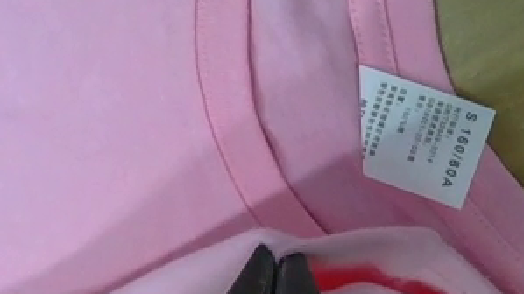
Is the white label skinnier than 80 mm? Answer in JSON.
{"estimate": true}
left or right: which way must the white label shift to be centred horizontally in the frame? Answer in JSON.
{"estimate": "left"}
